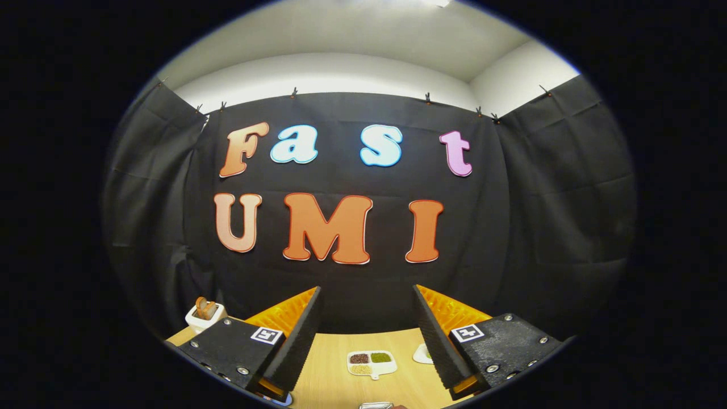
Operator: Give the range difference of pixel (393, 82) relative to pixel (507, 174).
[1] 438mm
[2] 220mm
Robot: [2] 220mm
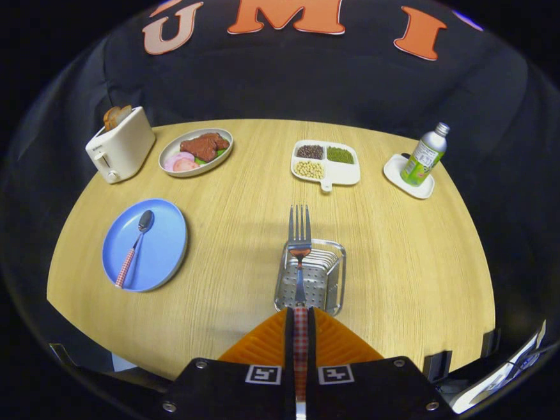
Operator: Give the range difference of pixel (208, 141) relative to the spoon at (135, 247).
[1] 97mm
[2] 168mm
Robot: [2] 168mm
